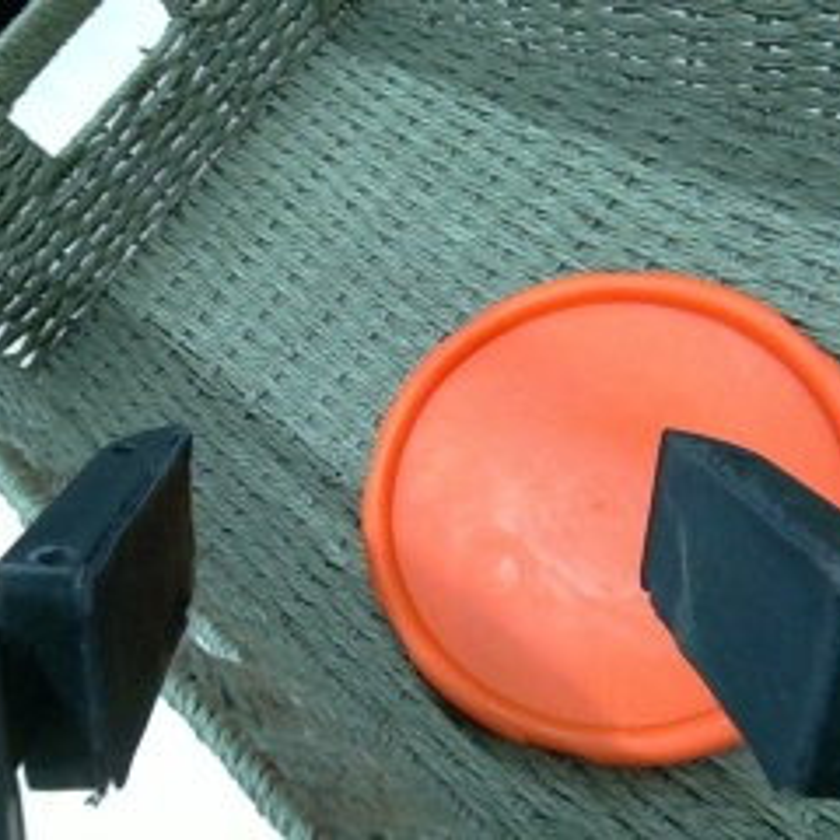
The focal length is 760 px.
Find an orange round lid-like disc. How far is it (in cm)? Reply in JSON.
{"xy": [610, 358], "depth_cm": 24.9}
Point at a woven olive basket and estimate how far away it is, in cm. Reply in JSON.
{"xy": [355, 166], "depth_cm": 34.7}
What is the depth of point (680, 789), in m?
0.209
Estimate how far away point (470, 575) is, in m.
0.239
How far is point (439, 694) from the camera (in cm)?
24.3
